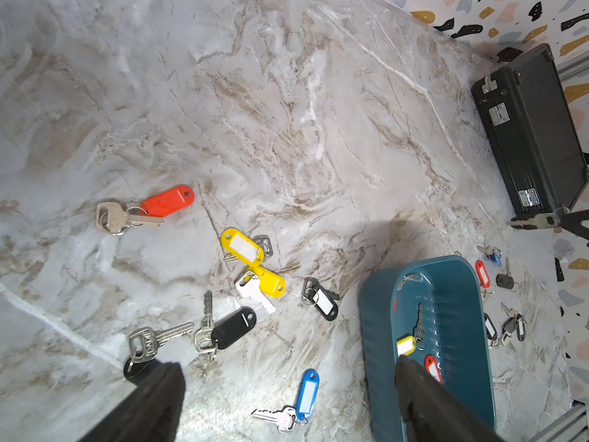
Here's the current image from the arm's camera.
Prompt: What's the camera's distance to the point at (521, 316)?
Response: Around 49.0 centimetres

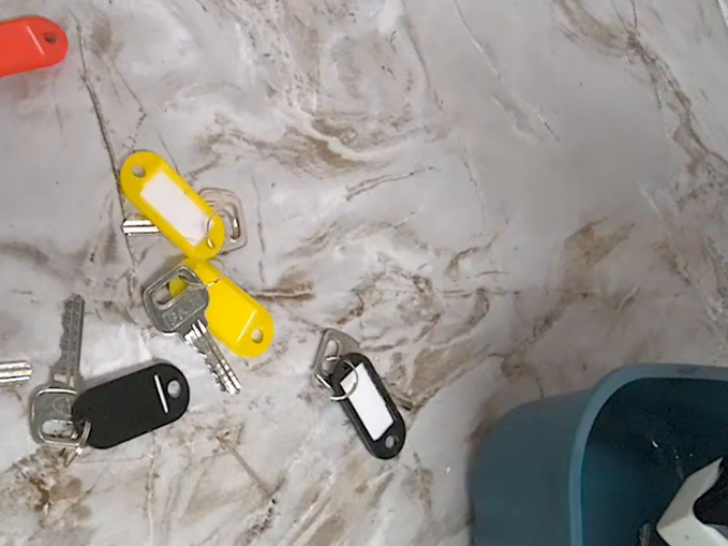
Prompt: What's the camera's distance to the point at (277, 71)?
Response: Around 32.8 centimetres

